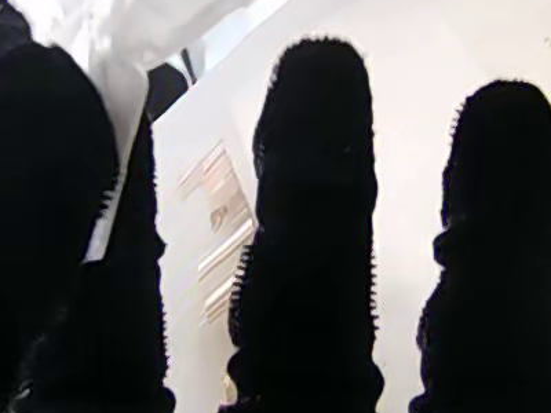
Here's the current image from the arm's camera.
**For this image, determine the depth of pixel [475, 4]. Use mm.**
978 mm

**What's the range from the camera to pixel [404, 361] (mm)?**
845 mm

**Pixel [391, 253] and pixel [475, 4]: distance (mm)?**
346 mm

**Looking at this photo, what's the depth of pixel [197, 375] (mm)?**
1043 mm

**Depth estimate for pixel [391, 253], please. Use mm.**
918 mm

